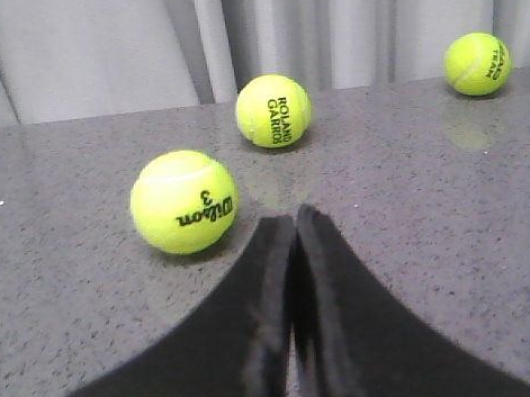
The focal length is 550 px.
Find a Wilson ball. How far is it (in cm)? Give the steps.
Pixel: (183, 194)
Edges: (148, 242), (216, 161)
Span in the image = sqrt((216 - 148)^2 + (242 - 161)^2) = 106 px
Actual span ≈ 6.6 cm
Depth = focal length * actual span / span in the image = 550 * 6.6 / 106 = 34.2 cm
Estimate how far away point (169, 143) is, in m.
0.540
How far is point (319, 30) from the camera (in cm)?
64.3
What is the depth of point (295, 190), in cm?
43.8
